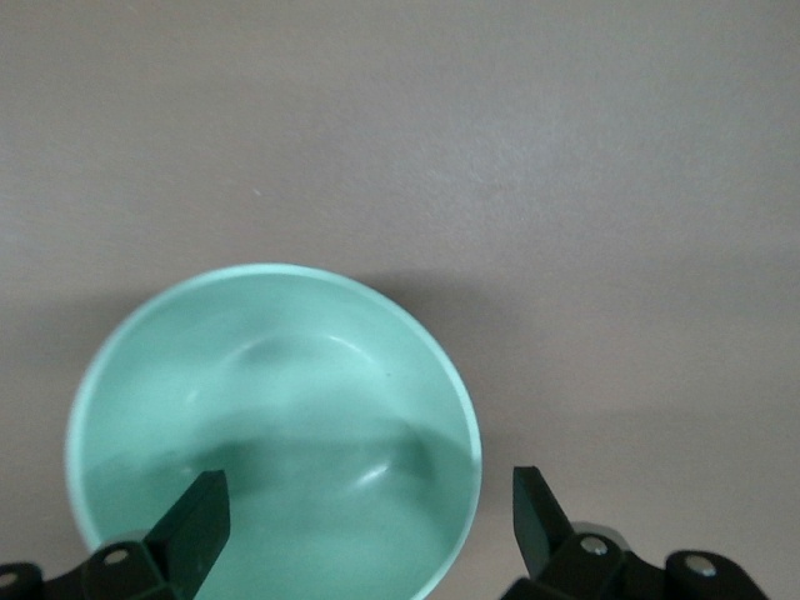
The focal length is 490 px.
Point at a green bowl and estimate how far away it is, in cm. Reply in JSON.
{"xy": [275, 413], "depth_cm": 19.9}
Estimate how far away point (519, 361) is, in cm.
20.4
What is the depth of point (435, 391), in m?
0.18
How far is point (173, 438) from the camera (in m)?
0.19
